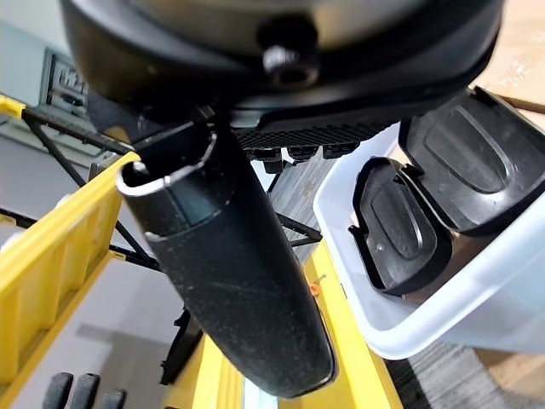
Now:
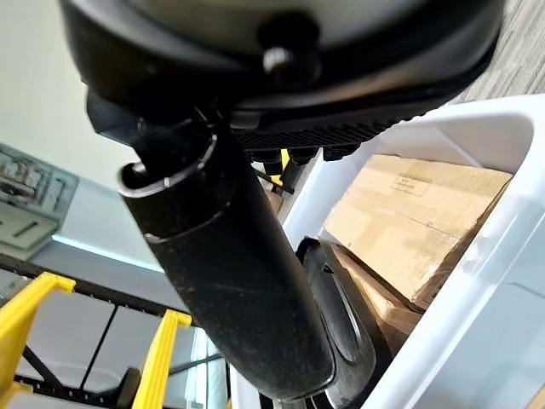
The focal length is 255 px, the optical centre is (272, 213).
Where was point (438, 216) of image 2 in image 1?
out of view
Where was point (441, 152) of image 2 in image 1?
out of view
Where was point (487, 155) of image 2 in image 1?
out of view
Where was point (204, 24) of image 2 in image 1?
on the gripper
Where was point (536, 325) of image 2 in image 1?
out of view
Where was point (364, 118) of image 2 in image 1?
on the gripper
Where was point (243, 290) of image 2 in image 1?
on the gripper
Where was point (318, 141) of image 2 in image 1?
on the gripper
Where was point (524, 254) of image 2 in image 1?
out of view
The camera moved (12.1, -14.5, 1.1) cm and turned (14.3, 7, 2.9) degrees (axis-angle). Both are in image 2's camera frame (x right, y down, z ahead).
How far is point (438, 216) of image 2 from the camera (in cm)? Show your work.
Same point in image 1: out of view, so can't triangulate
Depth ~ 31.6 cm
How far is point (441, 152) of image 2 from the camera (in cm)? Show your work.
Same point in image 1: out of view, so can't triangulate
Depth ~ 32.4 cm
